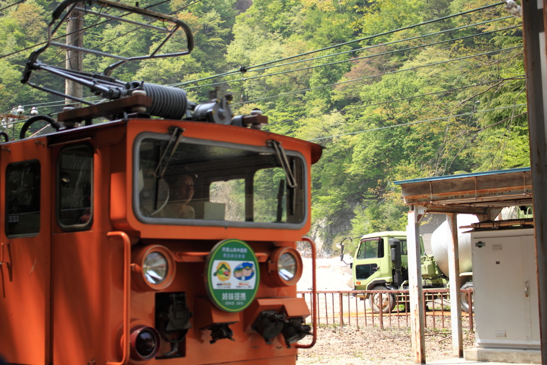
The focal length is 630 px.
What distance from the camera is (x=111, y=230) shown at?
14.1 ft

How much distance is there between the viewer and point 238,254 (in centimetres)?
467

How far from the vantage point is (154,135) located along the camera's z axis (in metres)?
4.38

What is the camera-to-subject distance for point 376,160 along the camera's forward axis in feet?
176

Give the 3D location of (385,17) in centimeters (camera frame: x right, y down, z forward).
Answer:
(1169, -1728, 6548)

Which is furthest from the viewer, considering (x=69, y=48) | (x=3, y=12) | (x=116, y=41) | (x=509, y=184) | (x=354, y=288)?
(x=3, y=12)

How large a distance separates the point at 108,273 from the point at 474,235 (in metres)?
8.51

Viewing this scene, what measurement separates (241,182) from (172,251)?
37.5 inches

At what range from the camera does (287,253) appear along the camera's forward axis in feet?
16.9

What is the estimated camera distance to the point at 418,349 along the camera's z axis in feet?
35.2

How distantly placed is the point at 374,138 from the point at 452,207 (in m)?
42.2

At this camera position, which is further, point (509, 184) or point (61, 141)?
point (509, 184)

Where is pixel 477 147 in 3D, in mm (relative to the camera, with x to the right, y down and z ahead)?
(12747, -2187, 39130)

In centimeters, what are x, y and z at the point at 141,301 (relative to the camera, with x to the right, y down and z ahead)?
(-90, 82, 430)

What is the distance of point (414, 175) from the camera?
46439 millimetres

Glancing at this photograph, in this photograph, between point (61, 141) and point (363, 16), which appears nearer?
point (61, 141)

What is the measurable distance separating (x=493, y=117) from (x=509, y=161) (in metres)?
3.22

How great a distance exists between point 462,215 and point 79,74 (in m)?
16.0

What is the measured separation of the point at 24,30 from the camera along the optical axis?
60127 millimetres

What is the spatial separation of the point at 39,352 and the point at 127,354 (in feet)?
3.21

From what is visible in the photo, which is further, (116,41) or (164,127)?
(116,41)

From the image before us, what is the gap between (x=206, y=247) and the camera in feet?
15.7

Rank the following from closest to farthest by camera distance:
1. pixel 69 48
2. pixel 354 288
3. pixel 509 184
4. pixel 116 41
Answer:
pixel 69 48 < pixel 509 184 < pixel 354 288 < pixel 116 41
